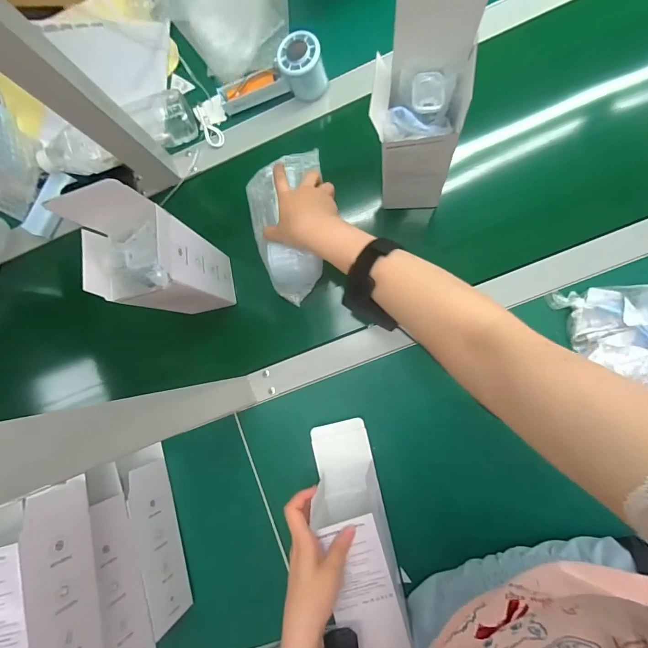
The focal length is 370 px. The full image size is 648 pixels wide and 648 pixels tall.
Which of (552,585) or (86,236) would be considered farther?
(86,236)

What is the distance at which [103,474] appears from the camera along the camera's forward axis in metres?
0.425

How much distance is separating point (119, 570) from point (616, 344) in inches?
24.58

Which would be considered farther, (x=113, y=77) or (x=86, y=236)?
(x=113, y=77)

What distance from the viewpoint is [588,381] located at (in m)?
0.221

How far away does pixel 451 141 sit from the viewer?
355mm

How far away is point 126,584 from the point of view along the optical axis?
1.368 ft

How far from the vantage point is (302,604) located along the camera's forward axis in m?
0.341

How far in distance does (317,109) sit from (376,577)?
62.3 centimetres

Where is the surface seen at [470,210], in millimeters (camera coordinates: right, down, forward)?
(558, -432, 1403)

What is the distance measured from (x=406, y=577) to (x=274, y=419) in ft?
0.860

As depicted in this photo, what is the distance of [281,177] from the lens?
47.6cm

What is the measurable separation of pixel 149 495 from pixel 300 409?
22.4cm

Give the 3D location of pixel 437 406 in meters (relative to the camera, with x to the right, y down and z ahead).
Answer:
(0.154, 0.111, 0.499)

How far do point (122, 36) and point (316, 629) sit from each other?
821 millimetres

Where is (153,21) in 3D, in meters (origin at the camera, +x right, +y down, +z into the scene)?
(-0.261, -0.464, 0.563)

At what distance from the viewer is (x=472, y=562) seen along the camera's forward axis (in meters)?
0.418

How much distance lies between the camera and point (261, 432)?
51.5 cm

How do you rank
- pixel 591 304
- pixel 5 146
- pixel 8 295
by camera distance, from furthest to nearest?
pixel 8 295 > pixel 5 146 > pixel 591 304

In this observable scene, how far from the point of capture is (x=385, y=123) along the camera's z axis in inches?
13.24

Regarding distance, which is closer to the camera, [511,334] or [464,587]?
[511,334]

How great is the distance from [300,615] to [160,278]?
13.33 inches

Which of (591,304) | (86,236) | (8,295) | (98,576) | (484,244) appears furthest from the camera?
(484,244)
